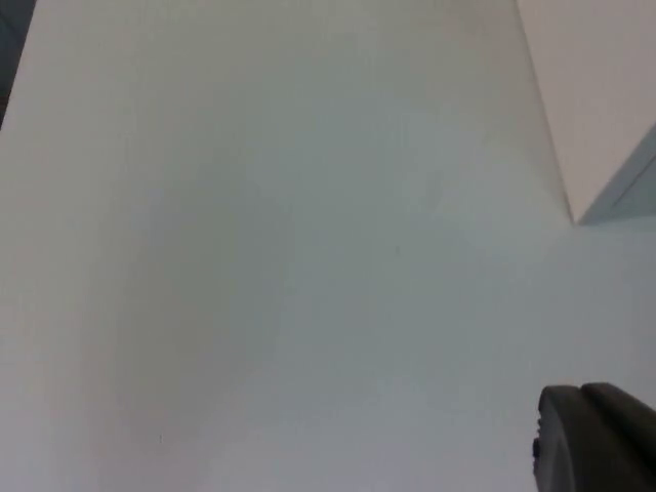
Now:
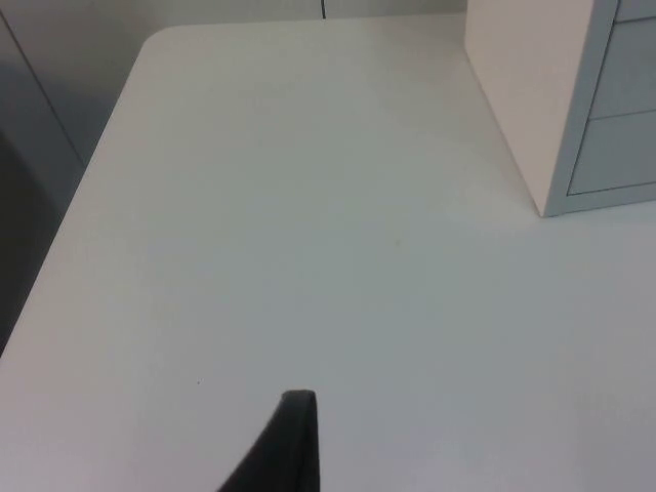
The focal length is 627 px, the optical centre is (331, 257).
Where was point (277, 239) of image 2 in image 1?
[255, 244]
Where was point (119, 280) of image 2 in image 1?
[66, 293]
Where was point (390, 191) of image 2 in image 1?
[394, 179]
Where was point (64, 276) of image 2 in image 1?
[0, 283]
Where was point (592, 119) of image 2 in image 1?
out of view
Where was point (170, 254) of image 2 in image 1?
[127, 259]
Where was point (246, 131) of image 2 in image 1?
[216, 71]
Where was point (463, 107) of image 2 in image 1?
[493, 49]
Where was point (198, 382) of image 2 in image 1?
[164, 441]
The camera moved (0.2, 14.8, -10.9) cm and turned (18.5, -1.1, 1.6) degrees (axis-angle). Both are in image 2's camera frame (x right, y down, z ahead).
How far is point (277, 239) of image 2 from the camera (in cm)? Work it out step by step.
Same point in image 1: (255, 244)
Lens distortion: small
Corrected for the turn = (255, 244) rotated by (-18.5, 1.1, -1.6) degrees = (267, 454)
Shift in y = 454 - 239 = 215 px
Pixels from centre = 454 - 257 = 197 px
Depth = (focal length * move down - pixels from centre * move ahead) / shift = (627 * 14.8 - 197 * (-10.9)) / 215 = (9279.6 - (-2147.3)) / 215 = 11426.9 / 215 = 53.1 cm
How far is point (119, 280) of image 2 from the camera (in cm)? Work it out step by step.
Same point in image 1: (66, 293)
Lens distortion: small
Corrected for the turn = (66, 293) rotated by (-18.5, 1.1, -1.6) degrees = (65, 514)
Shift in y = 514 - 280 = 234 px
Pixels from centre = 514 - 257 = 257 px
Depth = (focal length * move down - pixels from centre * move ahead) / shift = (627 * 14.8 - 257 * (-10.9)) / 234 = (9279.6 - (-2801.3)) / 234 = 12080.9 / 234 = 51.6 cm
